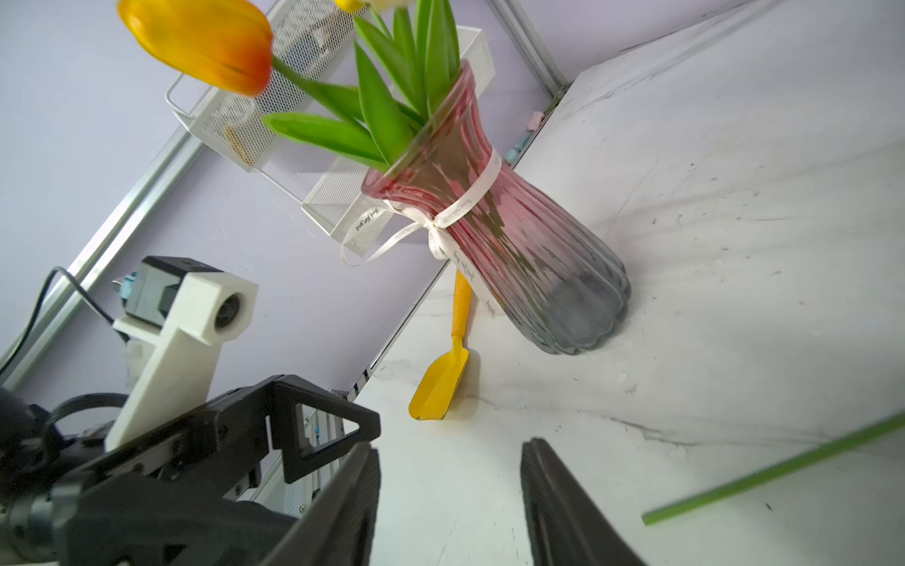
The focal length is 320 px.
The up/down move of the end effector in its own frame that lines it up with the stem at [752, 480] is 74mm down.
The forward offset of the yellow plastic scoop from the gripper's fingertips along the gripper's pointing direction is 206mm.
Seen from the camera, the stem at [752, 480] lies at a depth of 165mm.
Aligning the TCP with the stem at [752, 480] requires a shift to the right.
